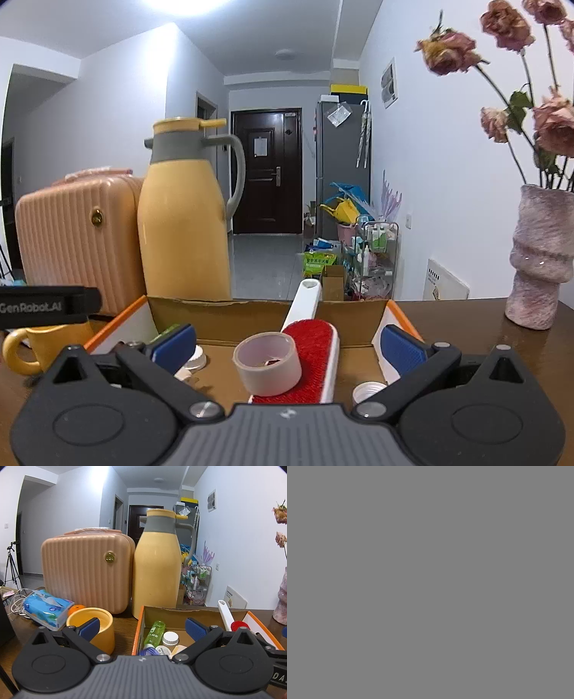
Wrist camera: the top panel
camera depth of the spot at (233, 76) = 4.1m
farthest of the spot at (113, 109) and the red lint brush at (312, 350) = The spot at (113, 109)
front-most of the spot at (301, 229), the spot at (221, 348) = The spot at (221, 348)
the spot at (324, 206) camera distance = 2.7m
